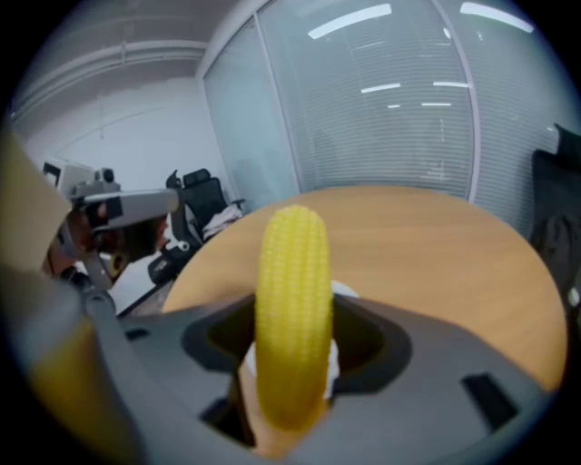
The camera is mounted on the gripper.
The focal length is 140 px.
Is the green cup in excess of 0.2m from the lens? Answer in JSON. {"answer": null}
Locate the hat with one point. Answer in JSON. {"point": null}
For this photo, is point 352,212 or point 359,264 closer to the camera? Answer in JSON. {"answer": "point 359,264"}
